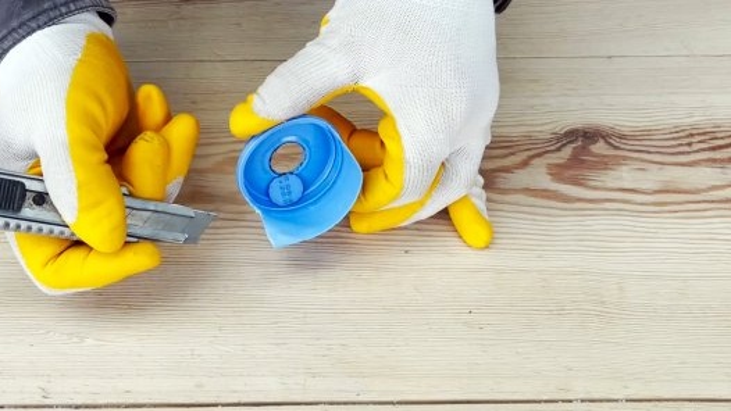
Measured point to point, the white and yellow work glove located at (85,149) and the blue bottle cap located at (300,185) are 120 millimetres apart.
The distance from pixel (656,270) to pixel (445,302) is 125 millimetres.
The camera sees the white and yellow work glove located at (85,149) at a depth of 724 millimetres.
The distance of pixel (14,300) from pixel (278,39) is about 239 millimetres.
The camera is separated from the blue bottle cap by 764 millimetres.
